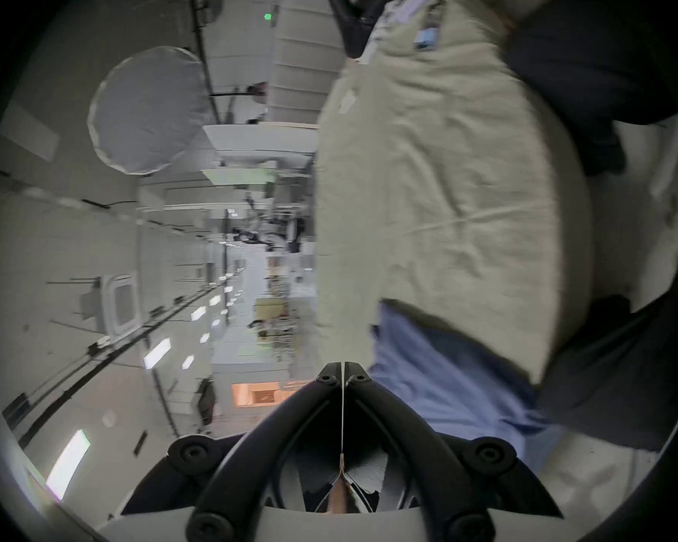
Distance of the spot at <310, 155> from camera < 7 m?
(A) Yes
(B) No
-> (A)
I wonder if the spot at <230, 261> is further away from the camera than the spot at <235, 175>.
(A) No
(B) Yes
-> (B)
Could you work out the distance between the spot at <520, 295> and the spot at <230, 261>?
(A) 28.96 m
(B) 8.02 m
(C) 18.88 m
(D) 12.30 m
-> (B)
Please compute the straight-line distance between the spot at <335, 140> and the spot at <310, 155>.
(A) 3.33 m
(B) 1.73 m
-> (A)
Which is nearest the camera out of the spot at <335, 140> and the spot at <231, 346>?
(A) the spot at <231, 346>
(B) the spot at <335, 140>
-> (B)
Determine whether the spot at <377, 88> is positioned at a distance of less than 0.2 m from the camera.
(A) No
(B) Yes
-> (A)
